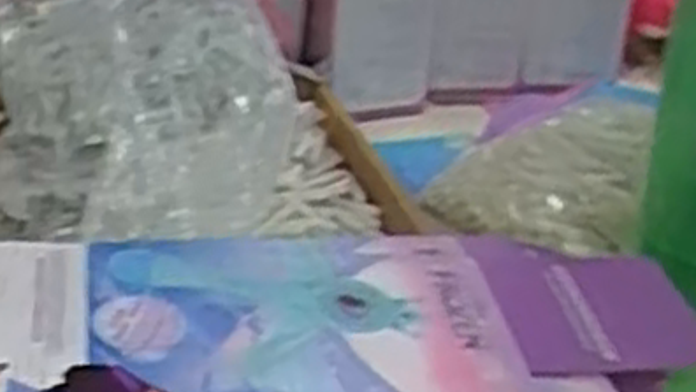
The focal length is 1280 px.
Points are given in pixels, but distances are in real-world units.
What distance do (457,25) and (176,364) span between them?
2.483 feet

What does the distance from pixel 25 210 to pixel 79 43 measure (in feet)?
0.47

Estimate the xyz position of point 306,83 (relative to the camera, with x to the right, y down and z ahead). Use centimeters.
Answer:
(-4.0, -10.9, 123.1)

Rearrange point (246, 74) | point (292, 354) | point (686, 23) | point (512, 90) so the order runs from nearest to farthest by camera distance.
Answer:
1. point (292, 354)
2. point (686, 23)
3. point (246, 74)
4. point (512, 90)

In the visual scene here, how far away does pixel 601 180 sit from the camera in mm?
1015

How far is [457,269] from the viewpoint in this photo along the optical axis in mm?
711

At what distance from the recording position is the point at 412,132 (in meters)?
1.32

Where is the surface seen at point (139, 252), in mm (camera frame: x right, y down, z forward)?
(-112, 30, 685)

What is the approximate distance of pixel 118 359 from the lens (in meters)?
0.60

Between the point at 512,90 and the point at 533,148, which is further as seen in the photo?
the point at 512,90

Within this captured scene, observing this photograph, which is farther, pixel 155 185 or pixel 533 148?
pixel 533 148

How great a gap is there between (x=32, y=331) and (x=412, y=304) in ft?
0.65

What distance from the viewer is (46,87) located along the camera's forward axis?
908mm

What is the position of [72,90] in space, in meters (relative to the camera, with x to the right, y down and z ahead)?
(-0.201, -0.077, 0.927)

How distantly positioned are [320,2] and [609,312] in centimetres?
58.2

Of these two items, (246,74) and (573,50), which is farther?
(573,50)

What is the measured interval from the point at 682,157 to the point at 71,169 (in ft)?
1.32

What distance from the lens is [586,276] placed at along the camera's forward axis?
0.74 metres

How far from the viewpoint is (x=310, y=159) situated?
1117 mm

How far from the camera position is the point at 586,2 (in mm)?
1329

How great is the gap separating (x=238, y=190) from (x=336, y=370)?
26.1cm

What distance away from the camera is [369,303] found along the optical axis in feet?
2.20

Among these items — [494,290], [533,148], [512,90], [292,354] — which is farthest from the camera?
[512,90]
